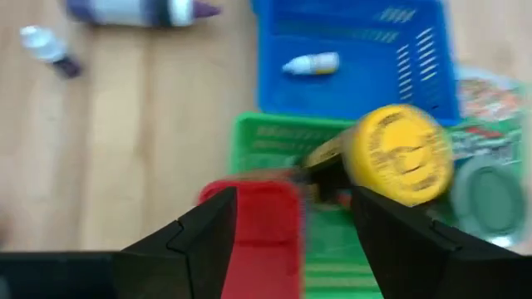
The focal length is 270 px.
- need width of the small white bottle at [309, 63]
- 18mm
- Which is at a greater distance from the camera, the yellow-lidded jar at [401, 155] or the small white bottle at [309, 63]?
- the small white bottle
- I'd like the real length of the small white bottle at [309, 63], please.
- 52mm
